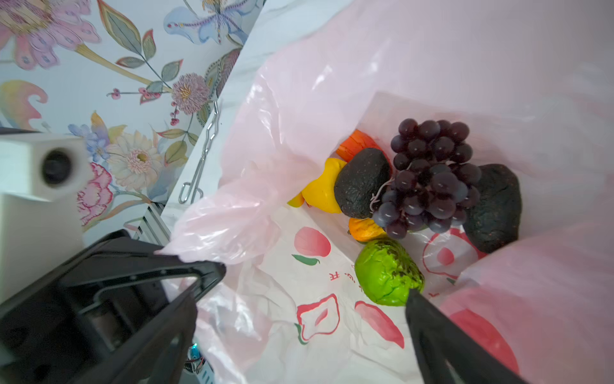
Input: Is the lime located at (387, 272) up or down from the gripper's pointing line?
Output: In gripper coordinates, the vertical direction toward the lime located at (387, 272) is down.
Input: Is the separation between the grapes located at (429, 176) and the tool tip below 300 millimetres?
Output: Yes
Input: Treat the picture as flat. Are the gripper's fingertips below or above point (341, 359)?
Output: The gripper's fingertips appear above point (341, 359) in the picture.
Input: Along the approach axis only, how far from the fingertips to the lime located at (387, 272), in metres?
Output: Close to 0.105 metres.
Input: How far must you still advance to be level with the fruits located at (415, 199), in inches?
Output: 4.0 inches from the fingertips.
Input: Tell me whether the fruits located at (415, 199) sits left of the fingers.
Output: No
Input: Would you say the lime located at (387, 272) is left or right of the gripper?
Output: right
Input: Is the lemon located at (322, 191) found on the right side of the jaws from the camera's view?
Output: Yes
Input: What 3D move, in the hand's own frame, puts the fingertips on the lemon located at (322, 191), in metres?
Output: Shift 0.026 metres to the right, 0.042 metres down and 0.181 metres forward.
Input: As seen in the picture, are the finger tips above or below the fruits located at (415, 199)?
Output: The finger tips appear below the fruits located at (415, 199) in the picture.
